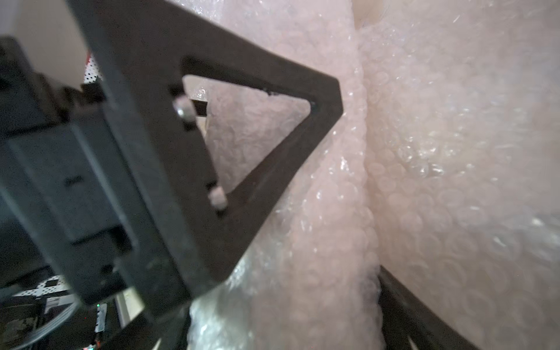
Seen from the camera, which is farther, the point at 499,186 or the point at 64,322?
the point at 64,322

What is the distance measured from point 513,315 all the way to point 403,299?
0.054 metres

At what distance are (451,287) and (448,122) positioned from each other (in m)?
0.079

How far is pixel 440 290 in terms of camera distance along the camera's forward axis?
98 millimetres

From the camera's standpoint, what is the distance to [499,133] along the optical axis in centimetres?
9.4

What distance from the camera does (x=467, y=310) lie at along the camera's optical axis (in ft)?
0.301

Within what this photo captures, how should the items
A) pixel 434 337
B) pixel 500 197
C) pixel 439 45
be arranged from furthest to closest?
pixel 439 45
pixel 500 197
pixel 434 337

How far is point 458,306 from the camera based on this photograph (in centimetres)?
9.3

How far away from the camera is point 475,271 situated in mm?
92

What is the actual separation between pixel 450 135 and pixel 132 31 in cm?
13.9

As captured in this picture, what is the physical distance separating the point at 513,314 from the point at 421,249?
0.037m

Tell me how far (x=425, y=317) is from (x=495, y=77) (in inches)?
4.45

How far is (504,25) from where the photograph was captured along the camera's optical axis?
3.98 inches

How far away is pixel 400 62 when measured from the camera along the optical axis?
0.413 feet

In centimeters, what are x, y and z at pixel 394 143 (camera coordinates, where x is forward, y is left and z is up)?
(12.0, -6.9, 1.6)

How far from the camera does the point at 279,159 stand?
7.5 cm

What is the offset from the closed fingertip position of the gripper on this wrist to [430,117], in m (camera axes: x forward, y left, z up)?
(0.016, -0.084, 0.080)

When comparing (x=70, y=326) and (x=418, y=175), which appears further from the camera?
(x=70, y=326)

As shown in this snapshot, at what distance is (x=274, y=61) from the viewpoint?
0.069m

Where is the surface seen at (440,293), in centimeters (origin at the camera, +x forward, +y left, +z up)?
(9.8, -8.0, -5.7)

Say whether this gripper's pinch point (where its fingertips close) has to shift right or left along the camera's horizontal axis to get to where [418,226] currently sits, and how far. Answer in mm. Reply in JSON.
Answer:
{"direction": "right", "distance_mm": 75}

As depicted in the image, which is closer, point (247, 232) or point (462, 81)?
point (247, 232)

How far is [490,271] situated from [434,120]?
0.073 metres

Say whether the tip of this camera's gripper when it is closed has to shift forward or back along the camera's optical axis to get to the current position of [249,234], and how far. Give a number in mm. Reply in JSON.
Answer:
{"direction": "back", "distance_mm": 30}

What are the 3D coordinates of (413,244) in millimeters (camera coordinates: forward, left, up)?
(108, -73, -37)

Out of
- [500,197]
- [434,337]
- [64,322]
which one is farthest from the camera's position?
[64,322]

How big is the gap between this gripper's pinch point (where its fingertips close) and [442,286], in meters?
0.080
